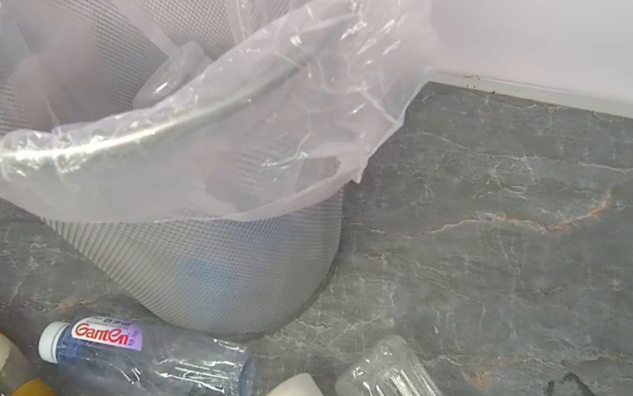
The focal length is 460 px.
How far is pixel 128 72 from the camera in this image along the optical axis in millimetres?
398

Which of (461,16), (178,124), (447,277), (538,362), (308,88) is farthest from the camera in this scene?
(461,16)

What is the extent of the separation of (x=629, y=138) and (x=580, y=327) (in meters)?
0.210

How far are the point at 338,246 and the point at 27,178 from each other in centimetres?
32.0

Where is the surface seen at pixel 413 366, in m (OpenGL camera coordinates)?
(0.069, -0.113, -0.329)

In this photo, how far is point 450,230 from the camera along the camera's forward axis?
45.3 cm

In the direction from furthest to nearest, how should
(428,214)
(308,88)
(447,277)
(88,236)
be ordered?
1. (428,214)
2. (447,277)
3. (88,236)
4. (308,88)

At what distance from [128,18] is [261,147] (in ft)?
0.807

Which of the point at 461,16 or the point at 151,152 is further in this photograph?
the point at 461,16

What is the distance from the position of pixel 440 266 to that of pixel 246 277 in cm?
20.7

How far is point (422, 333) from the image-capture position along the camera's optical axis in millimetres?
402

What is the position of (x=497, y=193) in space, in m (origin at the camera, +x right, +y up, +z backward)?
(0.179, 0.003, -0.471)

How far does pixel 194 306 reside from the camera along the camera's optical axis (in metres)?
0.317

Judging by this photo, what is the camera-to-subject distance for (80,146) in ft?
0.512

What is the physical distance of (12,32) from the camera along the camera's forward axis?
310 millimetres

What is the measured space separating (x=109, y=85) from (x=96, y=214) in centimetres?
23.3

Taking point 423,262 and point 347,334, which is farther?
point 423,262

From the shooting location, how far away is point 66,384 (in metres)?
0.394

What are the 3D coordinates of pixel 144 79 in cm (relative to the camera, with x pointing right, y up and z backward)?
(-15.5, 9.8, -41.1)

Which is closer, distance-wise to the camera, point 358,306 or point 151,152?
point 151,152

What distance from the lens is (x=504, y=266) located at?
0.430 meters

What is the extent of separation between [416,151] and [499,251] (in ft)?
0.431

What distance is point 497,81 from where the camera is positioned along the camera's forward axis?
1.812 feet
